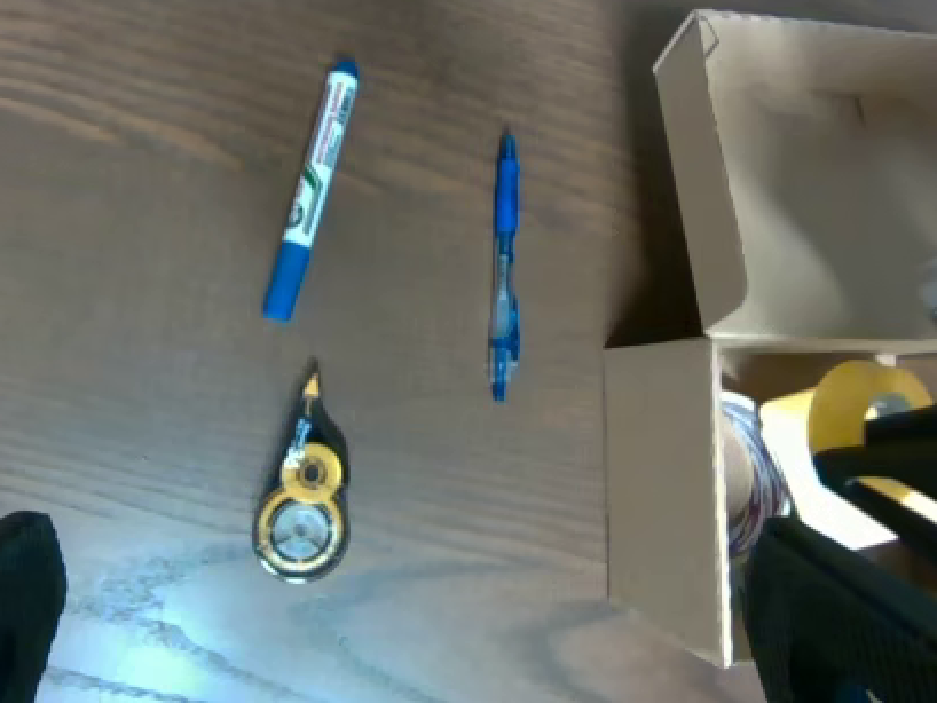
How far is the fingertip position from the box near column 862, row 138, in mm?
Roughly 355 mm.
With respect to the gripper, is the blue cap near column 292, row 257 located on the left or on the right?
Left.
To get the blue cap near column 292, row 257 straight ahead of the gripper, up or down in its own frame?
Down.
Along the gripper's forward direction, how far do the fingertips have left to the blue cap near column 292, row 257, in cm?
Roughly 27 cm.
